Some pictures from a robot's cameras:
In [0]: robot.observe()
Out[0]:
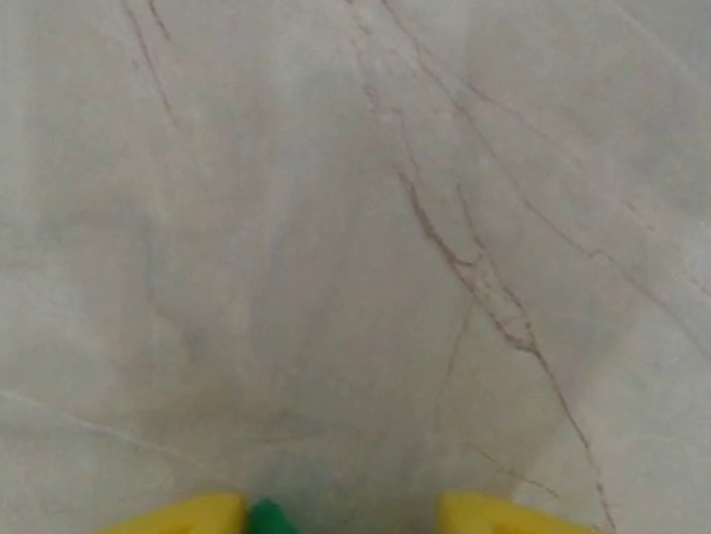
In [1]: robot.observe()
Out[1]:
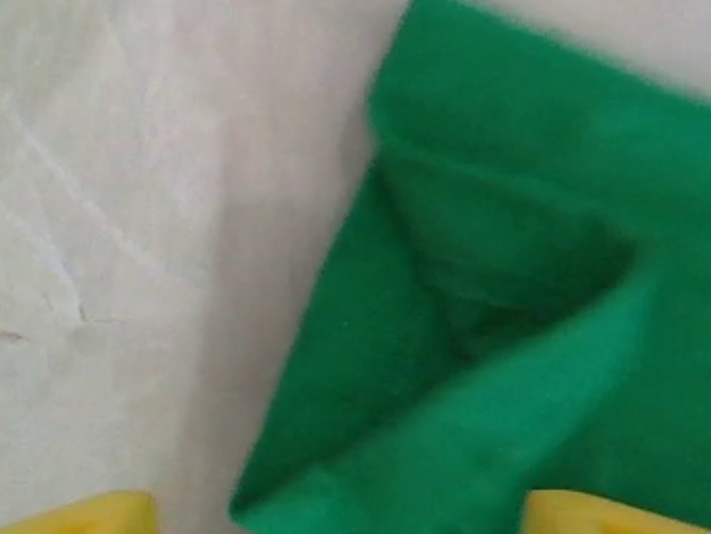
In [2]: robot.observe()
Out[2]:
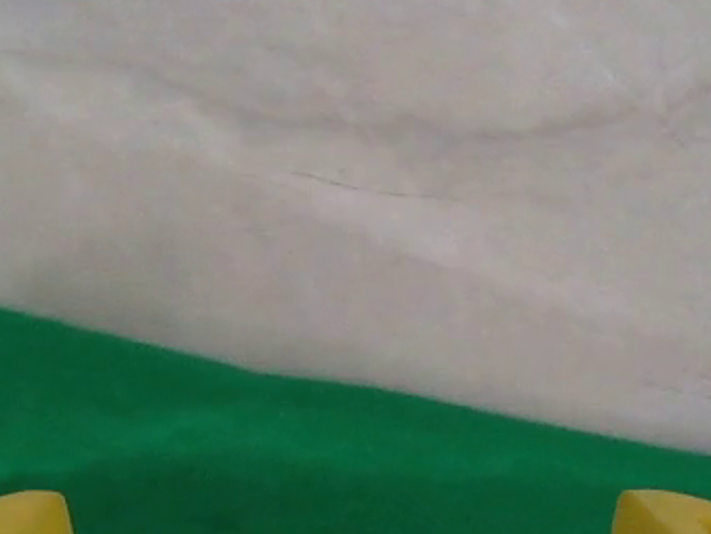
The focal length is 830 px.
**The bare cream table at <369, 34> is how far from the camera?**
186 mm

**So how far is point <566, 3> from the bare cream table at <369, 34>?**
53 mm

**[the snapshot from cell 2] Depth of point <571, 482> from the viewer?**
193 mm

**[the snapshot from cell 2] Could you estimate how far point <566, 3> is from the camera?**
201 mm

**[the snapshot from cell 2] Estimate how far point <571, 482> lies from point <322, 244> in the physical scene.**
79 mm

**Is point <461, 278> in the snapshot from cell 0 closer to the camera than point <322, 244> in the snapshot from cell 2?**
yes

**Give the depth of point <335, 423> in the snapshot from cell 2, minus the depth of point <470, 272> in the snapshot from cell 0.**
88 mm

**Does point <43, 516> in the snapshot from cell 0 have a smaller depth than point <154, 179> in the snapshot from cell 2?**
yes

